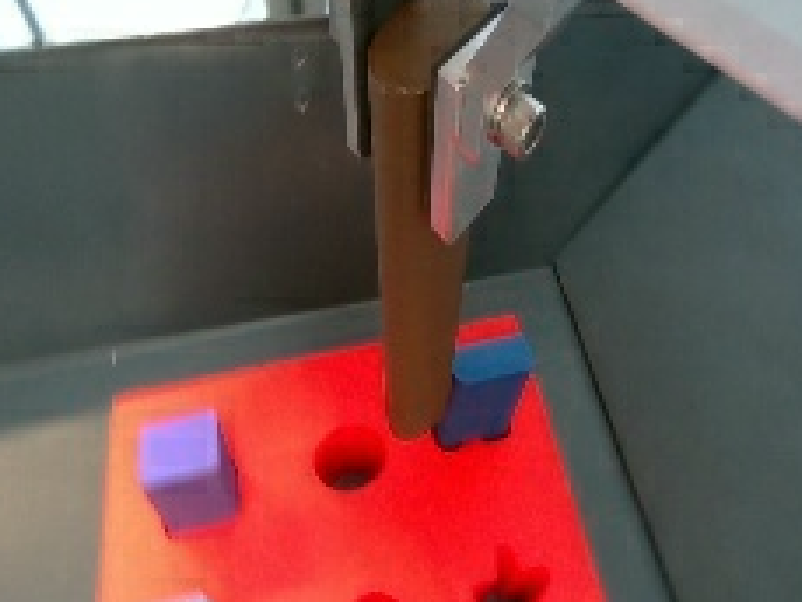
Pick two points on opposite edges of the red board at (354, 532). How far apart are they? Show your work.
Physical size ≈ 23.4 cm
Edge pixels: (103, 532), (583, 532)
Size in pixels = 583 − 103 = 480 px
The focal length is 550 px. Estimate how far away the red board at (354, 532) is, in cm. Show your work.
Depth = focal length × physical size / size in pixels = 550 × 23.4 / 480 = 26.8 cm
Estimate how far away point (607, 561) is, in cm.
31.5
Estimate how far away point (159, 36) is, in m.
0.278
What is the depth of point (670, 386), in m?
0.329
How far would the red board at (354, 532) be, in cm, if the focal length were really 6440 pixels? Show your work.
Depth = focal length × physical size / size in pixels = 6440 × 23.4 / 480 = 313.9 cm
